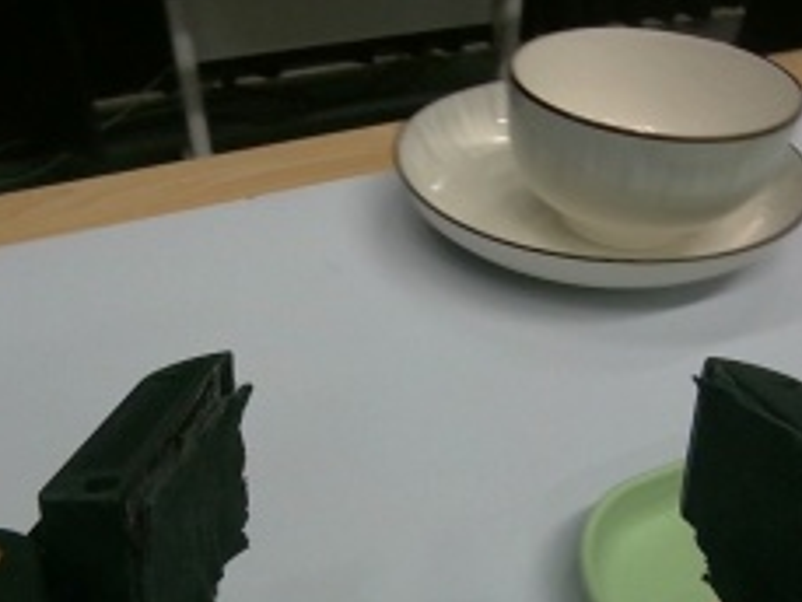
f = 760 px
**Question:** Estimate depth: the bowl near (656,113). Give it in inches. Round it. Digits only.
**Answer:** 13

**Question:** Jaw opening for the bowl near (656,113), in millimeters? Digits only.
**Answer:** 99

